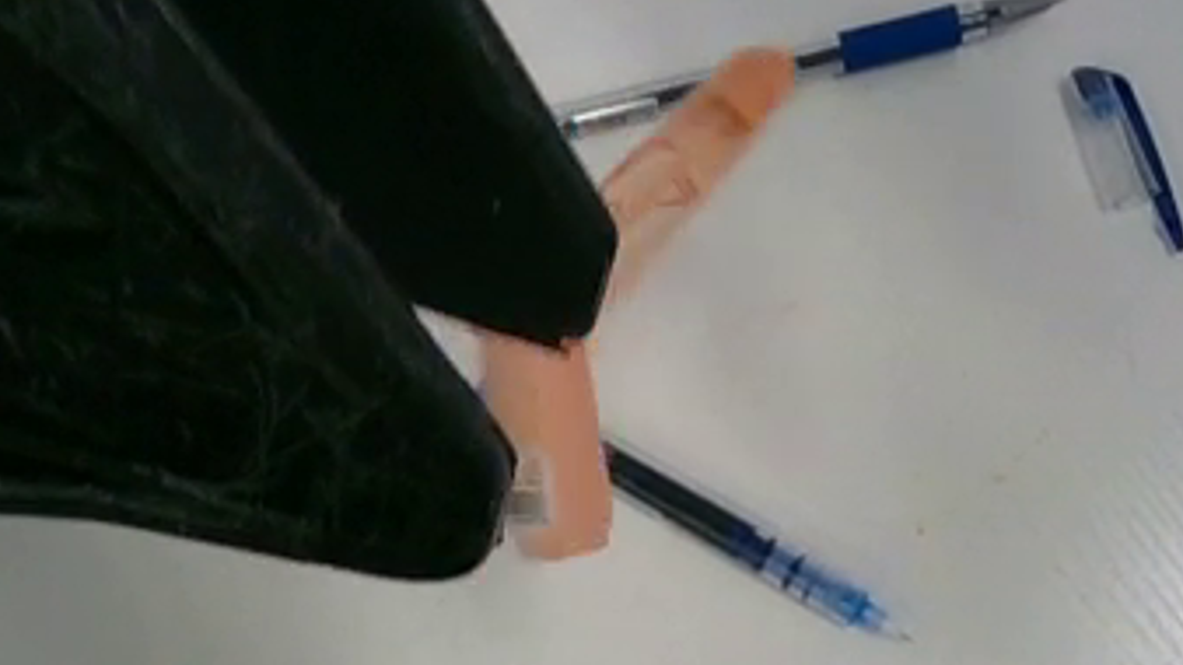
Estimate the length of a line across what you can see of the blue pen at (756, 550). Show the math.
Real span ≈ 8.3 cm
Opposite edges: (607, 462), (905, 639)
Span in the image = √((905 − 607)² + (639 − 462)²) = 347 px
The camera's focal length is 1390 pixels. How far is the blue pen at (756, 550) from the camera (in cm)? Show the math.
Distance from the camera = focal length × real span / span in the image = 1390 × 8.3 / 347 = 33.2 cm
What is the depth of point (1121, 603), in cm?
31.3
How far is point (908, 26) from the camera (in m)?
0.339
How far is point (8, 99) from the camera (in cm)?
8.5
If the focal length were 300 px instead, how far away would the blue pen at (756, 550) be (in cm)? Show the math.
Distance from the camera = focal length × real span / span in the image = 300 × 8.3 / 347 = 7.2 cm
